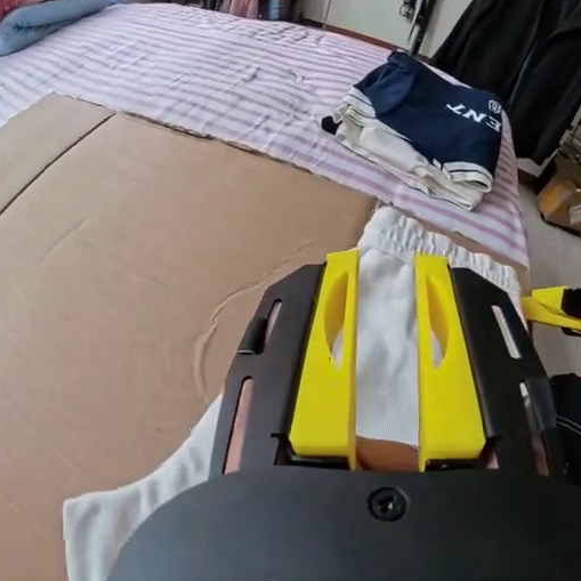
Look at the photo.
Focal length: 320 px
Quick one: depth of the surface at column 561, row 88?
~1060 mm
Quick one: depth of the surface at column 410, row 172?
~599 mm
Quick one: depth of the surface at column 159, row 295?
~416 mm
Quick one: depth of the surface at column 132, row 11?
~1145 mm
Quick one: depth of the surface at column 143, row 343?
~383 mm
